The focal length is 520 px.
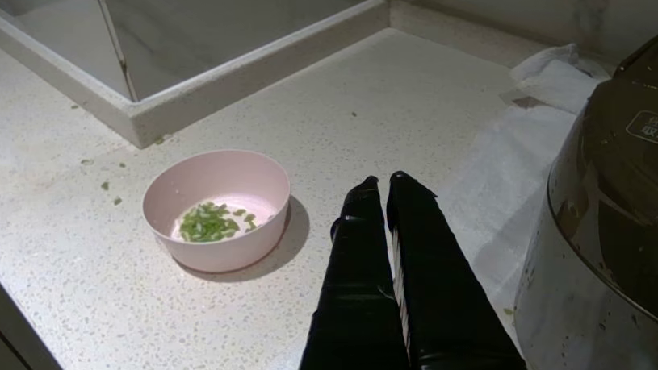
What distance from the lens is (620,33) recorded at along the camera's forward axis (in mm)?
567

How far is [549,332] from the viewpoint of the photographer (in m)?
0.249

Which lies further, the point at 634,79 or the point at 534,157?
the point at 534,157

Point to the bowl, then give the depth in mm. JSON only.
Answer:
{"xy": [219, 218], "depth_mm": 455}

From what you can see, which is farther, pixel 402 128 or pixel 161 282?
pixel 402 128

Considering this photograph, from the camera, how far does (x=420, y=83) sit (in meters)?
0.639

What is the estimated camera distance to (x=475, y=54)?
68.5cm

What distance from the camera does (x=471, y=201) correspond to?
1.501 feet

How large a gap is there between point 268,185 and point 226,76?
19.4cm

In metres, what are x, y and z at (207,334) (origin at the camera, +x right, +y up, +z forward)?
(-0.087, -0.107, 0.369)

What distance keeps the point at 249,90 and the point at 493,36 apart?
0.317m

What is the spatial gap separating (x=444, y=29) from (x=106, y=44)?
425mm

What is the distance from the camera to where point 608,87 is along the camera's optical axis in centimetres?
22.6

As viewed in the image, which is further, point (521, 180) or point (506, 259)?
point (521, 180)

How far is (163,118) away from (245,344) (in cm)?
29.1

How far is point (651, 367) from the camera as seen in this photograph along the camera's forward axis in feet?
0.638

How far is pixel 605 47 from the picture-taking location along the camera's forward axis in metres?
0.585

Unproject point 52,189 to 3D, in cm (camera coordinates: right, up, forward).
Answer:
(-26.6, -0.5, 50.8)
